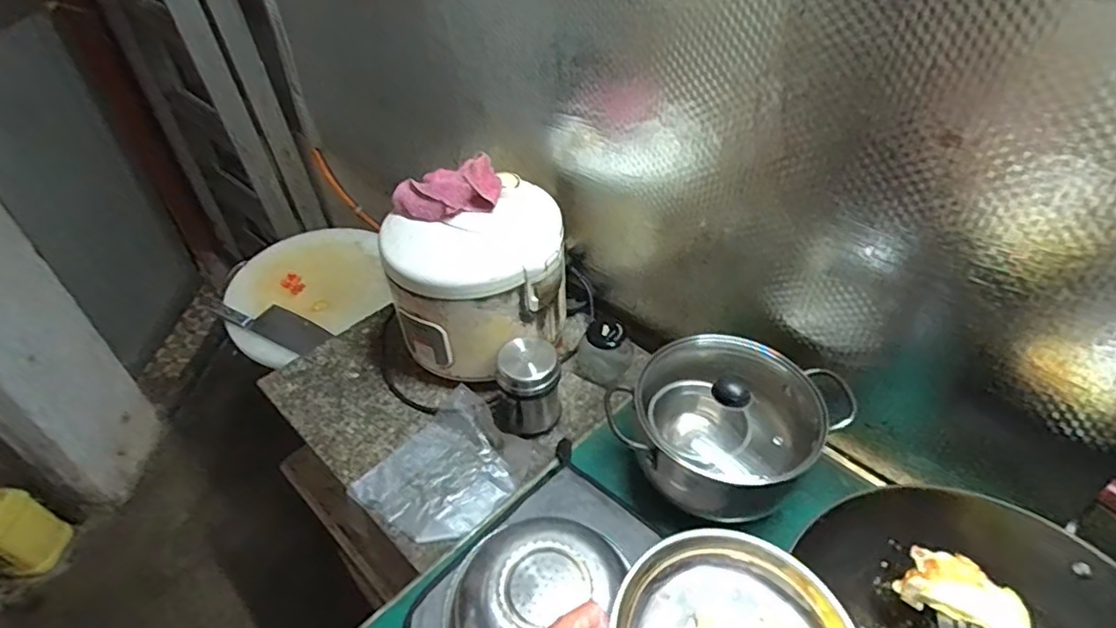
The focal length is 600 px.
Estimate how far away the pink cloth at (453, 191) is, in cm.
82.4
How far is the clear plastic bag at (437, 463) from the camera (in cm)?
81.2
